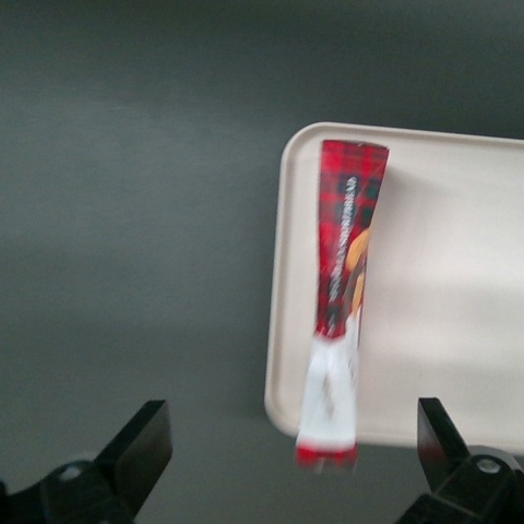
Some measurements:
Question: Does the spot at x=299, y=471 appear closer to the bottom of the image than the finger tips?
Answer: yes

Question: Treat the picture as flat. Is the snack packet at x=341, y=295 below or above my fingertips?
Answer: above

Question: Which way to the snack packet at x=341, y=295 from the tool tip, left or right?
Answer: right

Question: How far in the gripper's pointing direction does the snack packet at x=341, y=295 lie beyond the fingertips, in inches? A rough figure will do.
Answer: 4 inches

